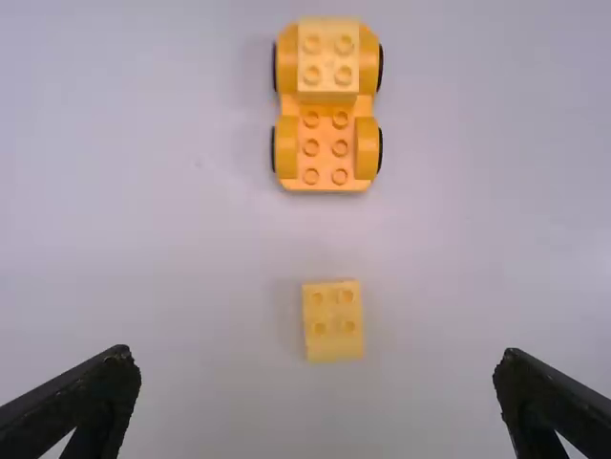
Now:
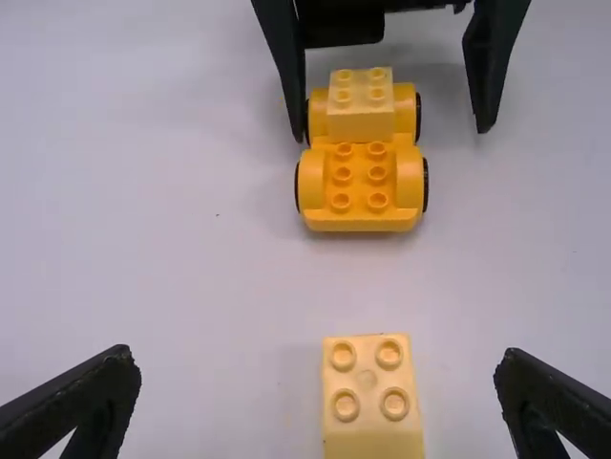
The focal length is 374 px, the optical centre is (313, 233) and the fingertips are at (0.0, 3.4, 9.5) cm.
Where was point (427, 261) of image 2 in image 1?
[375, 212]
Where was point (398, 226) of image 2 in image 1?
[356, 191]
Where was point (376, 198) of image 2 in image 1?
[340, 173]
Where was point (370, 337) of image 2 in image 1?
[334, 288]
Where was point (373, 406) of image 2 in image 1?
[336, 332]
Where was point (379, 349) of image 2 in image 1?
[340, 297]
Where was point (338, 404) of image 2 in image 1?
[314, 332]
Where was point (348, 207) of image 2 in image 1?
[317, 181]
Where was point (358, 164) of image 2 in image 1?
[325, 136]
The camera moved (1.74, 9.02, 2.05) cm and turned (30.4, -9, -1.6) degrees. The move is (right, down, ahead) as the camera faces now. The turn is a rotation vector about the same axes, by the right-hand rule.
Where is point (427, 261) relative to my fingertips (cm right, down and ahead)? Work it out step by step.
Same point in image 1: (375, 212)
Lens distortion: small
Corrected for the turn = (375, 212) rotated by (-30.4, 9, 1.6) degrees = (449, 433)
Parallax in y = 433 - 261 = 172 px
Pixels from centre = 433 - 233 = 200 px
Depth = (focal length · move down - pixels from centre · move ahead) / parallax = (374 · 9.02 - 200 · 2.05) / 172 = (3373.48 - 410) / 172 = 2963.48 / 172 = 17.2 cm
Right of the camera = (x - centre x) · depth / focal length = (427 - 313) · 17.2 / 374 = 5.2 cm
Down from the camera = (y - centre y) · depth / focal length = (261 - 233) · 17.2 / 374 = 1.3 cm
From the fingertips = (right, down, depth) - fingertips = (5.2, 1.3, 17.2) - (0.0, 3.4, 9.5) = (5.2, -2.1, 7.7) cm
Is that point where the fingertips would close? no
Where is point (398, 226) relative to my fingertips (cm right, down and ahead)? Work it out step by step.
Same point in image 1: (356, 191)
Lens distortion: small
Corrected for the turn = (356, 191) rotated by (-30.4, 9, 1.6) degrees = (424, 404)
Parallax in y = 404 - 226 = 178 px
Pixels from centre = 404 - 233 = 171 px
Depth = (focal length · move down - pixels from centre · move ahead) / parallax = (374 · 9.02 - 171 · 2.05) / 178 = (3373.48 - 350.55) / 178 = 3022.93 / 178 = 17.0 cm
Right of the camera = (x - centre x) · depth / focal length = (398 - 313) · 17.0 / 374 = 3.9 cm
Down from the camera = (y - centre y) · depth / focal length = (226 - 233) · 17.0 / 374 = -0.3 cm
From the fingertips = (right, down, depth) - fingertips = (3.9, -0.3, 17.0) - (0.0, 3.4, 9.5) = (3.9, -3.7, 7.5) cm
Is that point where the fingertips would close? no
